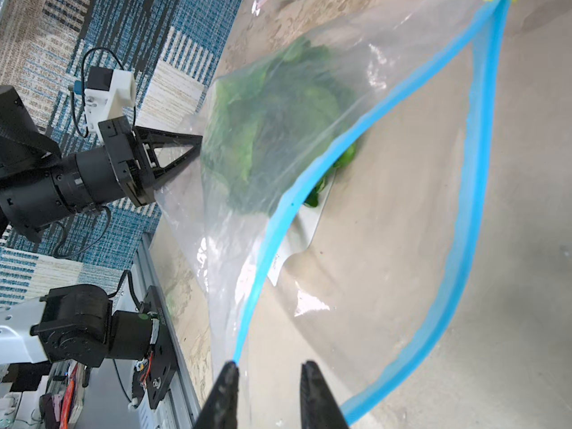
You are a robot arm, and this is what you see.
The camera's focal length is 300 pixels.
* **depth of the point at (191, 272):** 437 mm
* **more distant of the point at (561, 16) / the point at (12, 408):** the point at (12, 408)
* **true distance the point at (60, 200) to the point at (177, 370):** 241 mm
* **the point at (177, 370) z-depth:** 391 mm
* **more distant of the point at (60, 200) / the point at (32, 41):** the point at (32, 41)
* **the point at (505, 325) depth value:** 145 mm
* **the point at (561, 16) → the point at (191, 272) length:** 430 mm
